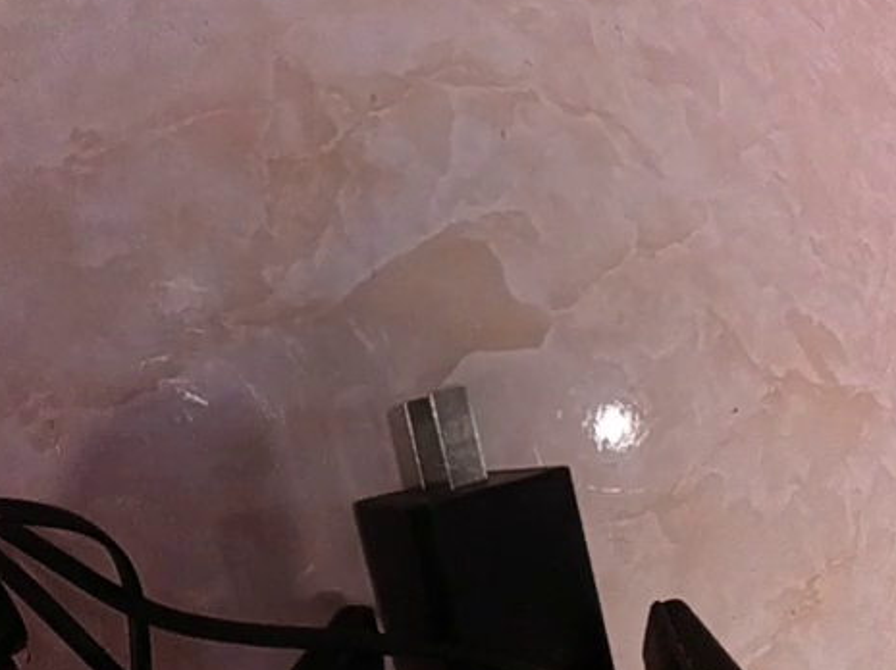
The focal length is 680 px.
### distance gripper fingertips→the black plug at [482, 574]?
around 1.7 cm

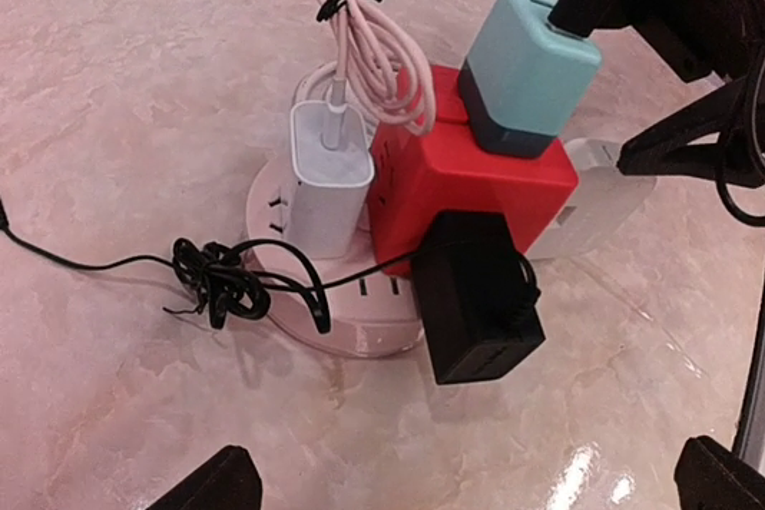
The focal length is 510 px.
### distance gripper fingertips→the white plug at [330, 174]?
around 10.2 cm

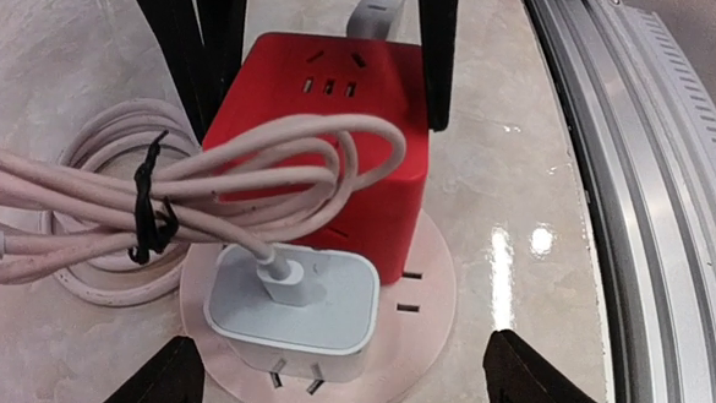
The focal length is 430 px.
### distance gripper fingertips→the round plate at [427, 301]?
around 5.9 cm

